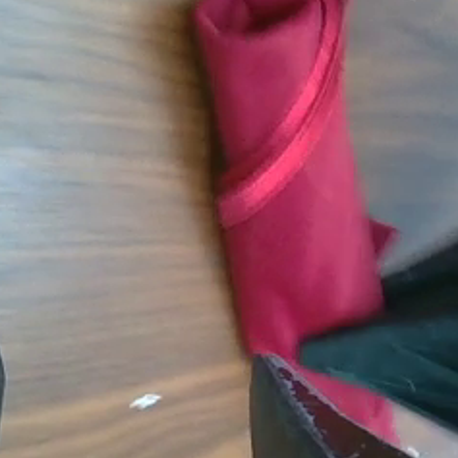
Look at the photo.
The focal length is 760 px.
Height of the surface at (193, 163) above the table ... 0.0 centimetres
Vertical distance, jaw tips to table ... 7.1 centimetres
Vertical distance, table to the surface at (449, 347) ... 6.4 centimetres
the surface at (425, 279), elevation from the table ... 4.4 centimetres
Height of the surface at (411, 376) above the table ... 5.4 centimetres
